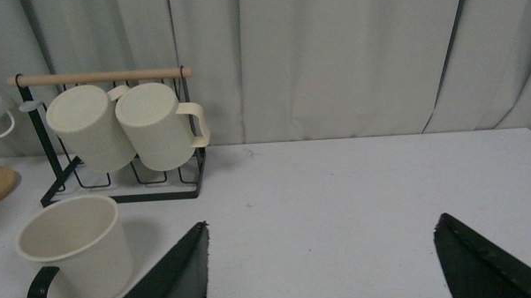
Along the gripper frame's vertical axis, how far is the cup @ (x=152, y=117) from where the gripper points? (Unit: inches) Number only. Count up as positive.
-4.4
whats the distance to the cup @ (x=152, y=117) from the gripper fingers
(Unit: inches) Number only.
14.2
